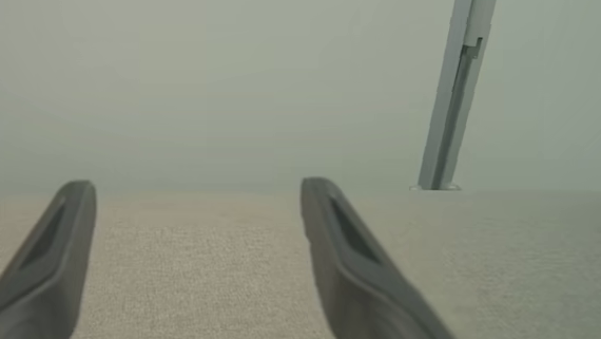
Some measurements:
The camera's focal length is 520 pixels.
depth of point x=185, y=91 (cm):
78.7
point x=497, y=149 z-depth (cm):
98.9
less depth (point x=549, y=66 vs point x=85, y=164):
point x=85, y=164
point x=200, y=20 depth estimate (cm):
75.3
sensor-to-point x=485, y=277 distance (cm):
43.8
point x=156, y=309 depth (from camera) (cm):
34.2
